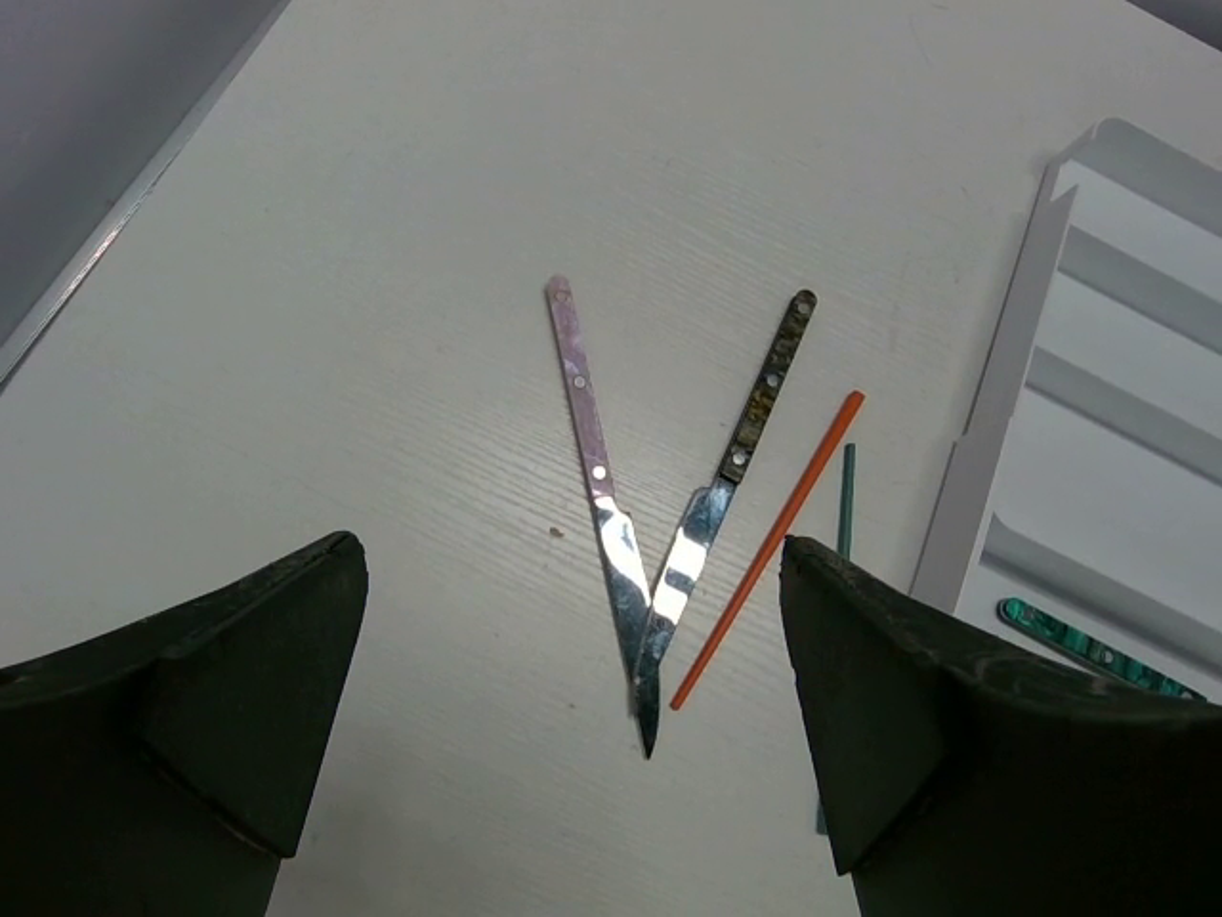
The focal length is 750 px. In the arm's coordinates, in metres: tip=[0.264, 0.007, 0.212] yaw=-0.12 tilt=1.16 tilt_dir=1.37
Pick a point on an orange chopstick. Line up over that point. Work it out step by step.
Orange chopstick: pixel (854, 400)
Going straight down, the gripper lands at: (500, 615)
Offset right in the image ~ 0.181 m
Offset up in the image ~ 0.114 m
Image right, in the arm's axes = (cos(yaw), sin(yaw)) = (cos(-0.12), sin(-0.12)) = (0.993, -0.120)
Image up, in the arm's axes = (-sin(yaw), cos(yaw)) = (0.120, 0.993)
Move = offset right * image right + offset up * image up = 0.181 * (0.993, -0.120) + 0.114 * (0.120, 0.993) = (0.193, 0.091) m
New position = tip + move = (0.264, 0.007) + (0.193, 0.091) = (0.457, 0.098) m
Length of the move = sqrt(0.193**2 + 0.091**2) = 0.213 m
Already lined up (within 0.02 m)? 0.213 >= 0.02, so no
